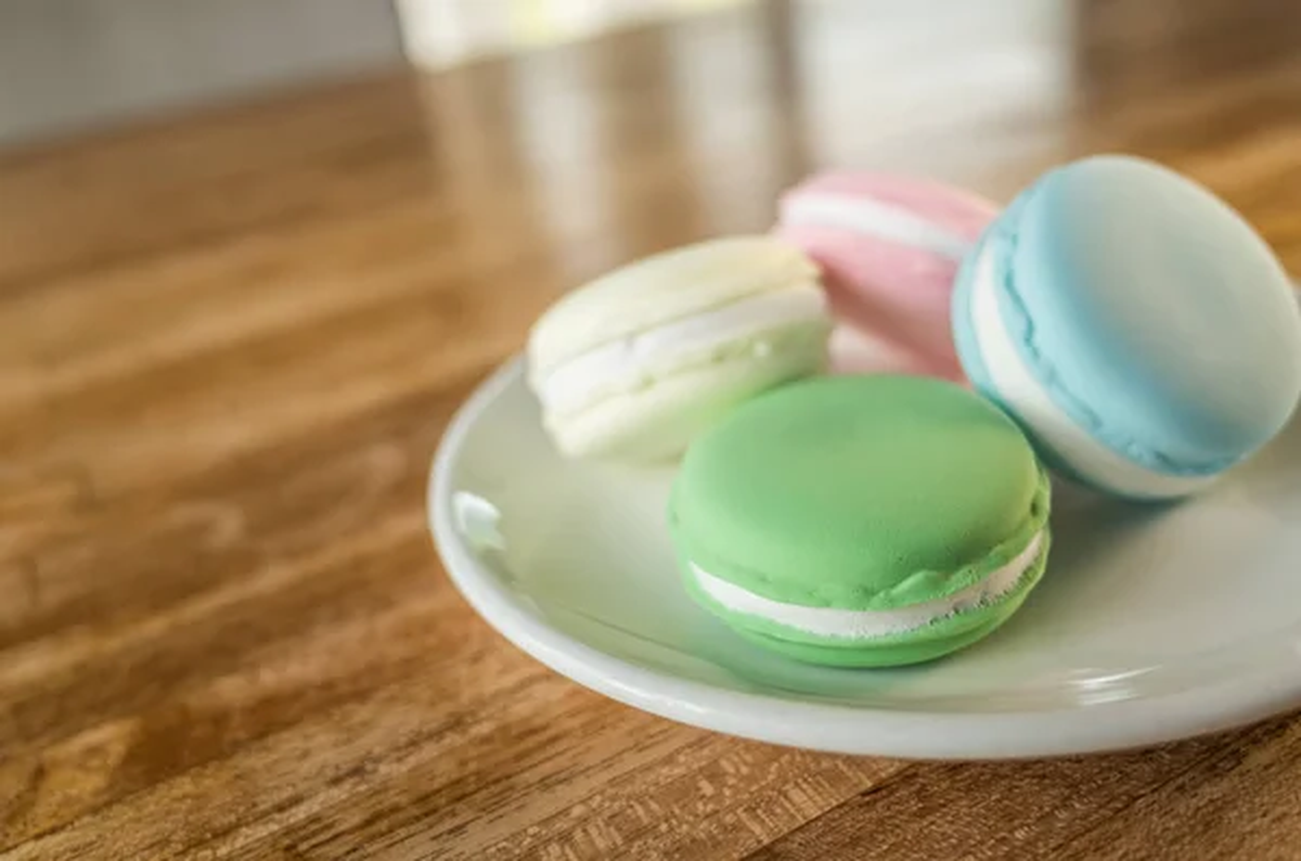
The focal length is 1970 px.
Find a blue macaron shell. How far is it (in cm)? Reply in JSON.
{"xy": [1145, 313], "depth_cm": 23.8}
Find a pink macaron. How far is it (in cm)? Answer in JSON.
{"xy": [887, 265], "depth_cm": 27.9}
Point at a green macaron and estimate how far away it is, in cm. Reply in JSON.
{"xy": [861, 519], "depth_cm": 22.2}
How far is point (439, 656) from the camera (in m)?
0.247
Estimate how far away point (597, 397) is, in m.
0.268
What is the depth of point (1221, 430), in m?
0.236
